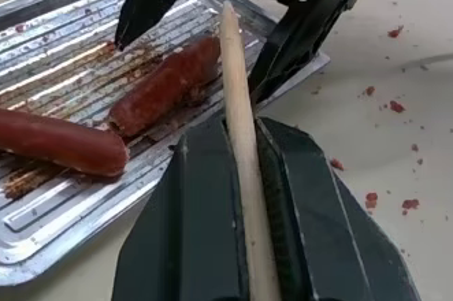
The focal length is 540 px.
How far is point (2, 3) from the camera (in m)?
0.289
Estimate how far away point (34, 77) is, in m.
0.258
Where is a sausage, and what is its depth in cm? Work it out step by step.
Pixel: (86, 149)
Opposite edges: (4, 150), (12, 111)
Span in pixels = sqrt((12 - 4)^2 + (150 - 111)^2) = 40 px
Real span ≈ 1.5 cm
Depth = focal length * real span / span in pixels = 540 * 1.5 / 40 = 20.2 cm
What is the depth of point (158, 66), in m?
0.257
